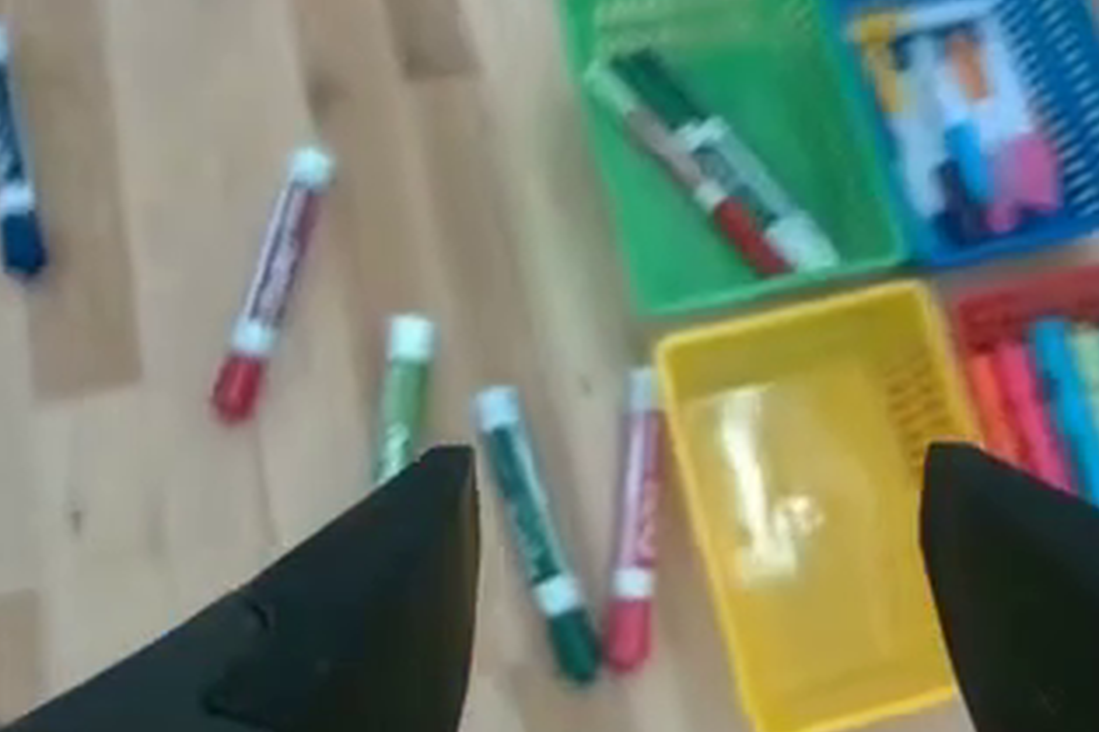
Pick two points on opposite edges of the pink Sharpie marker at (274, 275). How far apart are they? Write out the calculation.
Real size ≈ 11.9 cm
Endpoints: (226, 417), (317, 152)
Size in the image = √((317 - 226)² + (417 - 152)²) = 280 px
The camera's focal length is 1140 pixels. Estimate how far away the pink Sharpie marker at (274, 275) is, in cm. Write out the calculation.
Distance from the camera = focal length × real size / size in the image = 1140 × 11.9 / 280 = 48.5 cm
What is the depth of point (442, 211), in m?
0.51
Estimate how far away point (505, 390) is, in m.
0.47
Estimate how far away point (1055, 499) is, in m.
0.09
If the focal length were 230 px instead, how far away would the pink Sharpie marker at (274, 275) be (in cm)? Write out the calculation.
Distance from the camera = focal length × real size / size in the image = 230 × 11.9 / 280 = 9.8 cm
